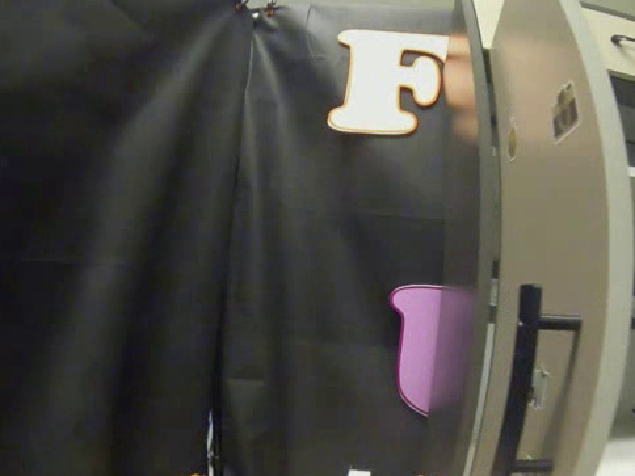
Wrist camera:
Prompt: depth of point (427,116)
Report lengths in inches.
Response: In camera coordinates, point (427,116) has a depth of 31 in.

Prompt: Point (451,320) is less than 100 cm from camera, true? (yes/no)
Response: Yes.

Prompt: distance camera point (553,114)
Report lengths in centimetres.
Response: Point (553,114) lies at roughly 25 cm from the camera.

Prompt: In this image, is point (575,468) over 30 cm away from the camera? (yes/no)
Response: No.

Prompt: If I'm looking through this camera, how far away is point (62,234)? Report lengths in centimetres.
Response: Relative to the camera, point (62,234) sits at a depth of 39 cm.

